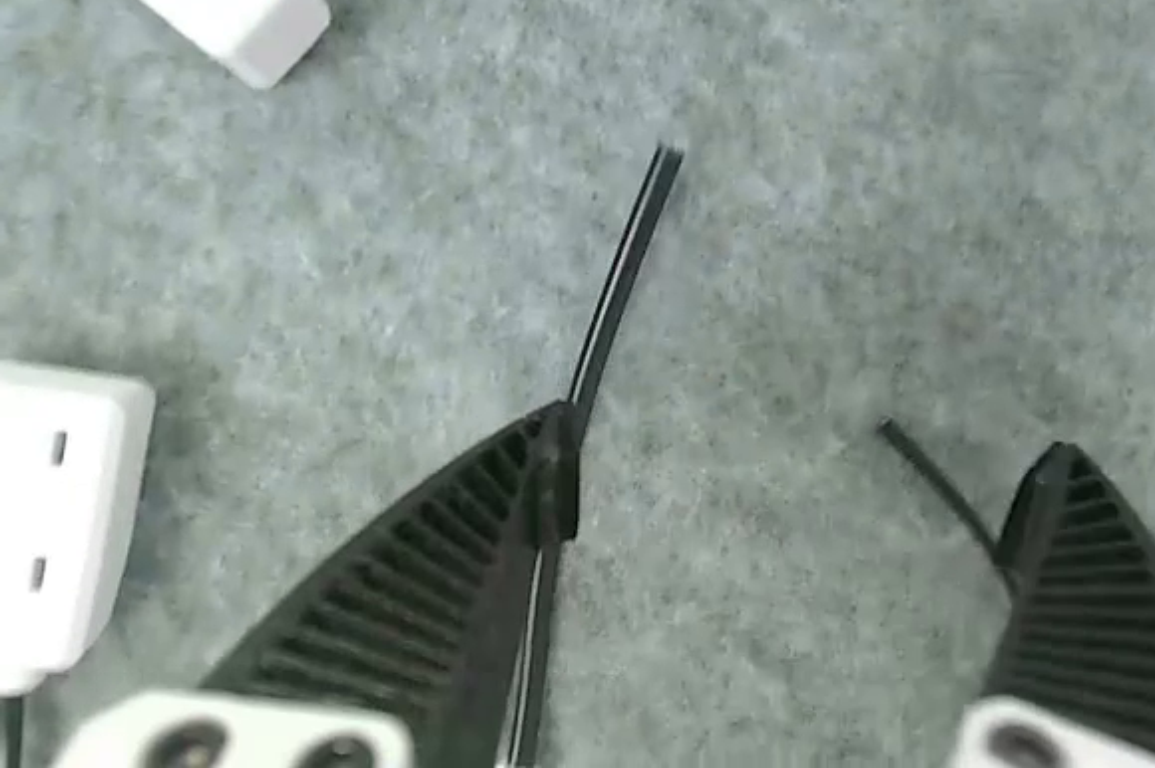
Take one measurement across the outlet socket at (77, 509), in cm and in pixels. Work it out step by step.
Physical span: about 5.1 cm
Endpoints: (77, 371), (77, 661)
Span in the image = 661 - 371 = 290 px
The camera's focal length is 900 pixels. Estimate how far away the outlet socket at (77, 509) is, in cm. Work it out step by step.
Distance = focal length * physical span / span in the image = 900 * 5.1 / 290 = 15.8 cm
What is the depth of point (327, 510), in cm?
17.7
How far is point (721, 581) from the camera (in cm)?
19.2
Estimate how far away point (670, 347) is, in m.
0.189
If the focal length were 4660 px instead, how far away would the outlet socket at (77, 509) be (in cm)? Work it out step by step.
Distance = focal length * physical span / span in the image = 4660 * 5.1 / 290 = 82.0 cm
